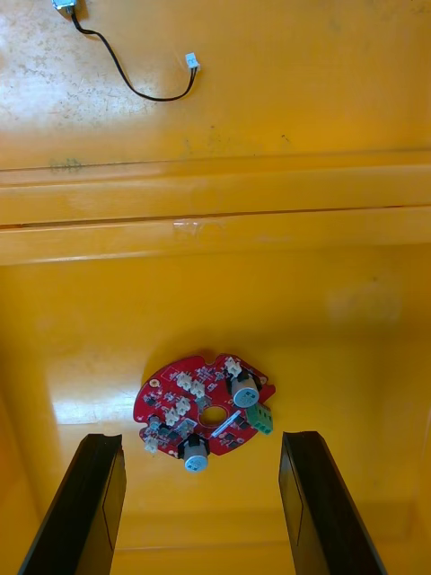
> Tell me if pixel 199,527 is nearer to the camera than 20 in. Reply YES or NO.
YES
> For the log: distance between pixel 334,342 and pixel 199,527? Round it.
8 in
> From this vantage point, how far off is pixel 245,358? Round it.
9 in
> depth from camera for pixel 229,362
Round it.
9 in
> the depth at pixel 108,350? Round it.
9 in
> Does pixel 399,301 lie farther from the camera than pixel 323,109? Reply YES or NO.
YES
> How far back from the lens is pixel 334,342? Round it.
9 in
